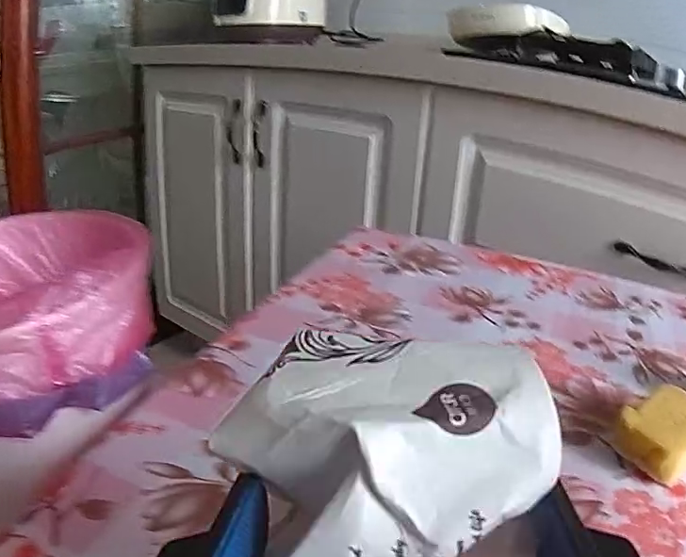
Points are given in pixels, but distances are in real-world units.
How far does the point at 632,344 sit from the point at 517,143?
0.388 meters

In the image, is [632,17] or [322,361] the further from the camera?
[632,17]

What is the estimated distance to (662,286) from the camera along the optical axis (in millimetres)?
663

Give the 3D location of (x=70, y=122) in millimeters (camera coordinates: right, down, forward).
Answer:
(-679, -397, 1300)

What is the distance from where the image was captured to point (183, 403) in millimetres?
349

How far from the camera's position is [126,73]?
1.385 metres

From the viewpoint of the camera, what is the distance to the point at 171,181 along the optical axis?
1.267 m

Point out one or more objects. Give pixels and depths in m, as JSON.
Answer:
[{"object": "crumpled paper bag", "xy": [401, 450], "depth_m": 0.097}]

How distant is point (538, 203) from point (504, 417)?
70.4cm

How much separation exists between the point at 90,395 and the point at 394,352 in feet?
0.876

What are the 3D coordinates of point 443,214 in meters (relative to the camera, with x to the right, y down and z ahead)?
(0.148, -0.096, 0.854)

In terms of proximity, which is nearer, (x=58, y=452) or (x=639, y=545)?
(x=639, y=545)

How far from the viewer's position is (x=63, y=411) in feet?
1.024

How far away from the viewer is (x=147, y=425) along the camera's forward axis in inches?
12.91

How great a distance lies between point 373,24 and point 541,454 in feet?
5.038

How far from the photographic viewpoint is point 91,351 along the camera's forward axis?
320 mm

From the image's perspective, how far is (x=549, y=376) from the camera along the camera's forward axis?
0.390m

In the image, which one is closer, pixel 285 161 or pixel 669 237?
pixel 669 237
